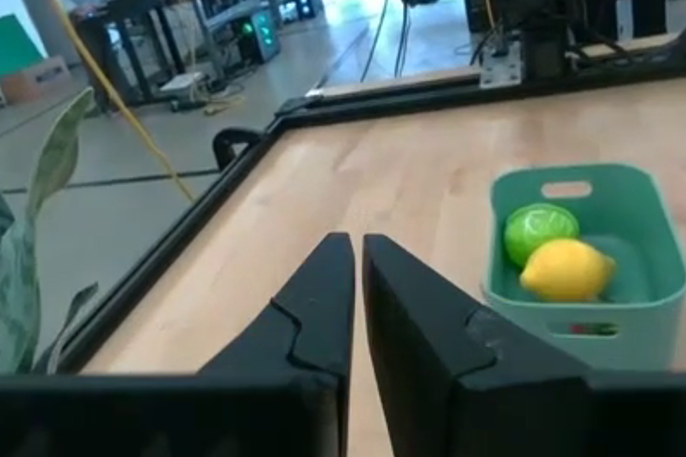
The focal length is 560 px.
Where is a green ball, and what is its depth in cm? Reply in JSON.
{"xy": [540, 223], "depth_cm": 37.3}
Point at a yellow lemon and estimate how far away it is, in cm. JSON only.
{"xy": [567, 273], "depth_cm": 33.0}
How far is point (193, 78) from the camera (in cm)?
458.2
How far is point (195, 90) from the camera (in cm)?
455.1
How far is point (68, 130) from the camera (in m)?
0.158
